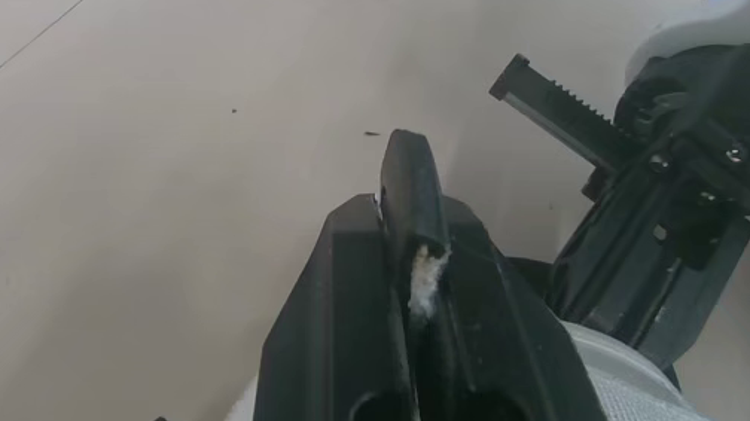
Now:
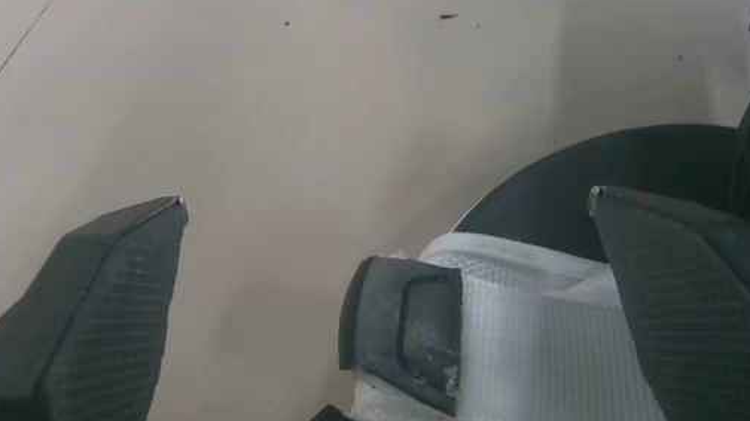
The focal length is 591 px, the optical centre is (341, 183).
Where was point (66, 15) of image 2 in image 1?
[35, 61]
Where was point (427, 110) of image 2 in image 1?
[330, 208]
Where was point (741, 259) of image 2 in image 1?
on the gripper
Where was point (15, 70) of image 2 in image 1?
out of view
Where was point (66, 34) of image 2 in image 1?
[31, 78]
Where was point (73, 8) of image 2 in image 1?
[44, 56]
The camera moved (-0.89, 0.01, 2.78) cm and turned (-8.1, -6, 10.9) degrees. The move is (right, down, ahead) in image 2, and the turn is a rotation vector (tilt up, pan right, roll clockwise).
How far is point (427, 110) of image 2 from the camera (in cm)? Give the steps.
Same point in image 1: (330, 208)
Lens distortion: small
Without the rotation = (330, 208) rotated by (8.1, 6, -10.9) degrees = (389, 120)
Disparity in x = 389 - 427 = -38 px
Pixels from centre = 389 - 341 = 48 px
Depth = (focal length × move right - pixels from centre × move ahead) / disparity = (591 × (-0.89) - 48 × 2.78) / (-38) = (-525.99 - 133.44) / (-38) = -659.43 / (-38) = 17.4 cm
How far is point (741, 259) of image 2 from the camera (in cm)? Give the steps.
Same point in image 1: it moves with the camera, so can't triangulate
Estimated depth ≈ 6.7 cm
